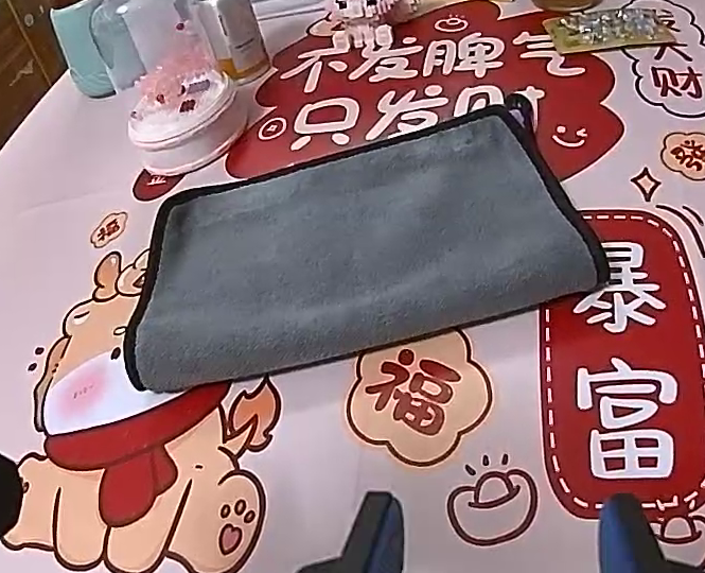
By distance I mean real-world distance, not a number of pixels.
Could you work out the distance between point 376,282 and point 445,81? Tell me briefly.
Measured point to point, point 376,282 and point 445,81 are 24.3cm apart.

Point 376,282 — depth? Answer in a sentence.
From where the picture was taken, point 376,282 is about 39.8cm away.

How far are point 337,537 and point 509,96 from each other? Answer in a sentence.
The direct distance between point 337,537 and point 509,96 works out to 37.0cm.

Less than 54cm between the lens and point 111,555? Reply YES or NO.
YES.

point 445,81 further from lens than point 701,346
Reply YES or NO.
YES.

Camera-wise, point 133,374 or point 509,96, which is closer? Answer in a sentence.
In this photo, of point 133,374 and point 509,96, the one closer to the camera is point 133,374.

